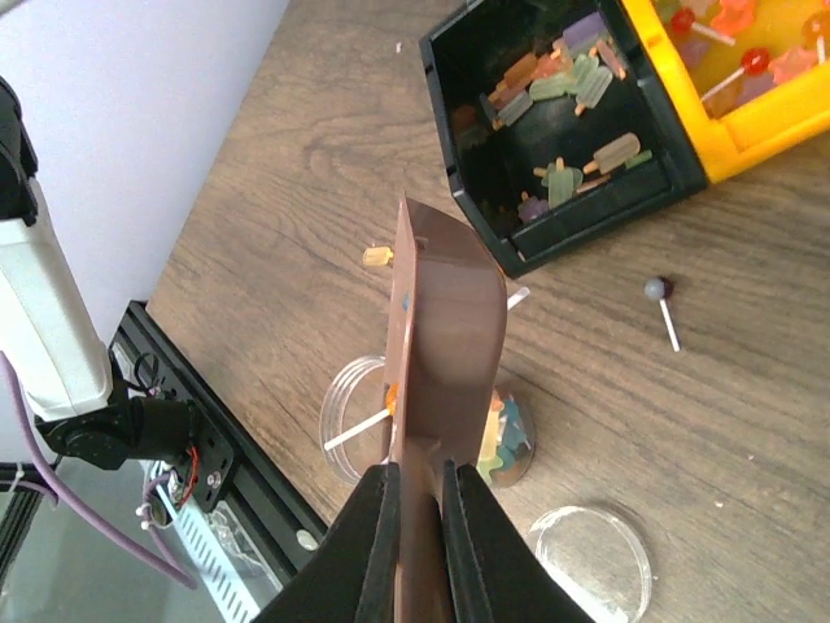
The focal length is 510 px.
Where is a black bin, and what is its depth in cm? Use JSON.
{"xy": [480, 42], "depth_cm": 36.0}
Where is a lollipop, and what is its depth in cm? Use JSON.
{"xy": [756, 57], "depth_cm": 27.2}
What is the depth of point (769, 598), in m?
0.223
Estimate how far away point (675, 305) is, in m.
0.280
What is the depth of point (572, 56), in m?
0.358
